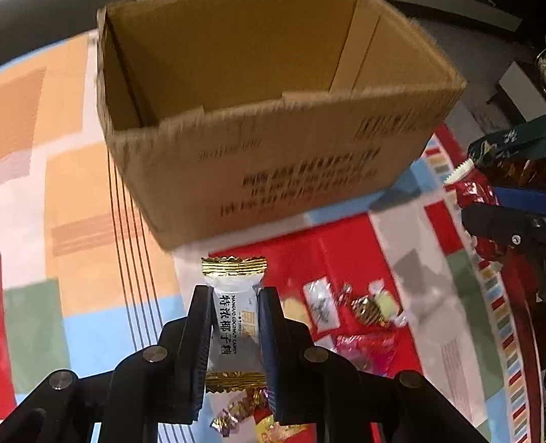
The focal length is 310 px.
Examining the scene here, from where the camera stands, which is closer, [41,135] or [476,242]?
[476,242]

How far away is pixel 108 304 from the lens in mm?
235

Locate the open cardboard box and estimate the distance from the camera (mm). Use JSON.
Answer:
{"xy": [289, 155], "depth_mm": 181}

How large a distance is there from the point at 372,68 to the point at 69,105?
1.165ft

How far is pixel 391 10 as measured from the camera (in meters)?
0.214

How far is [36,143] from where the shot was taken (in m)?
0.286

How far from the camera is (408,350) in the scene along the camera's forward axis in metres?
0.256

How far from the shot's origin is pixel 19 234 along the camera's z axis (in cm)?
24.2

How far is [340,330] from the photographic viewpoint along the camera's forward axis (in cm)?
25.5

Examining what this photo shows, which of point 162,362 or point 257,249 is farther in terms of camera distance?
point 257,249

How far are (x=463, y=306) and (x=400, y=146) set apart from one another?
0.188 meters

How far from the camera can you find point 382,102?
0.161 metres

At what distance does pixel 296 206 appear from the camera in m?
0.262

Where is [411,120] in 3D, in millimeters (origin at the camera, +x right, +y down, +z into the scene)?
(95, -67, 190)

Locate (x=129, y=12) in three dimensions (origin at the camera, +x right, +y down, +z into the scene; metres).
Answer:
(-0.104, -0.161, 0.181)

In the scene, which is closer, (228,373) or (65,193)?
(228,373)

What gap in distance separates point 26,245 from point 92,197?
0.287 ft

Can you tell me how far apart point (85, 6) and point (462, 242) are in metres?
0.668
